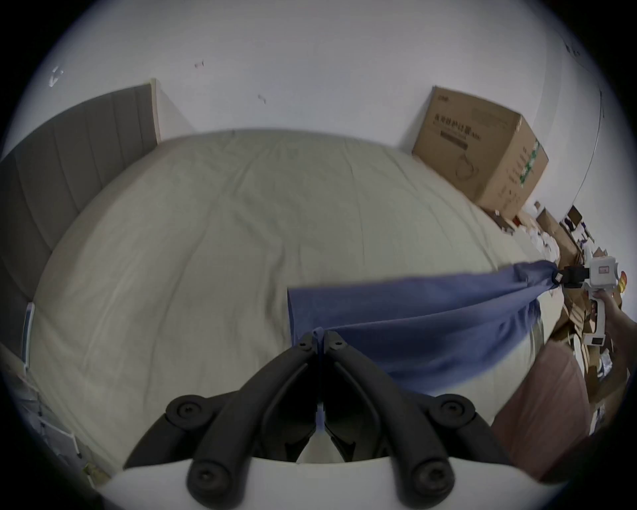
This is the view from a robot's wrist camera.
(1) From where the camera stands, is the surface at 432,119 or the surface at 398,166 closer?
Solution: From the camera's viewpoint, the closer of the surface at 432,119 and the surface at 398,166 is the surface at 398,166.
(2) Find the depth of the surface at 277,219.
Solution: The surface at 277,219 appears at a camera distance of 309 mm.
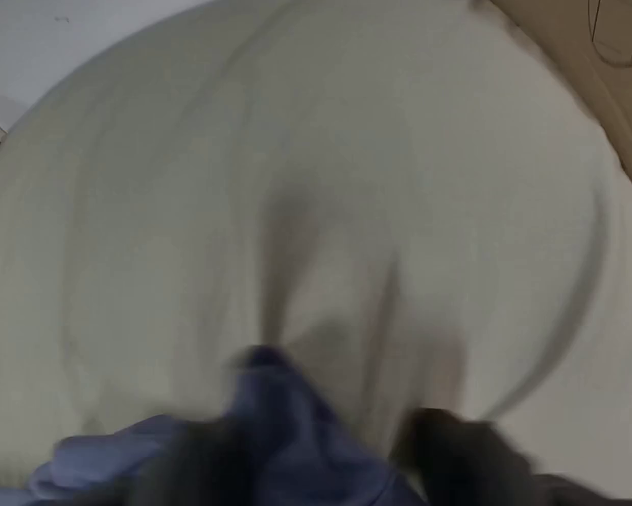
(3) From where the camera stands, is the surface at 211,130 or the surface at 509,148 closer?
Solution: From the camera's viewpoint, the closer of the surface at 211,130 and the surface at 509,148 is the surface at 509,148.
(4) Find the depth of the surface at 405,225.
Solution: The surface at 405,225 appears at a camera distance of 133 mm.
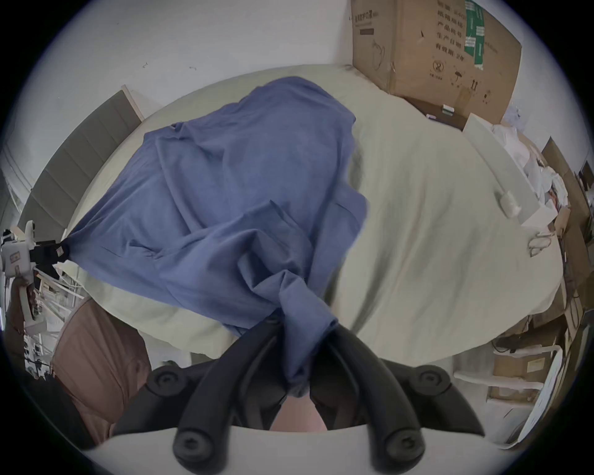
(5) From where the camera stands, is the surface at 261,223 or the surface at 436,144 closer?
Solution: From the camera's viewpoint, the closer of the surface at 261,223 and the surface at 436,144 is the surface at 261,223.
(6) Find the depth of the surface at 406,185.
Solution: The surface at 406,185 appears at a camera distance of 183 mm.
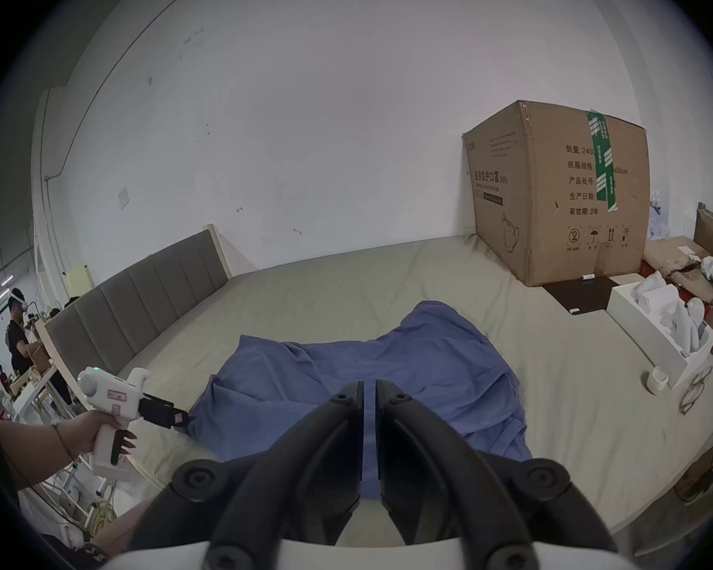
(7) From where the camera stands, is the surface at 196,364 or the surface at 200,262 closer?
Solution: From the camera's viewpoint, the closer of the surface at 196,364 and the surface at 200,262 is the surface at 196,364.
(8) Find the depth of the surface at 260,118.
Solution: The surface at 260,118 appears at a camera distance of 993 mm.
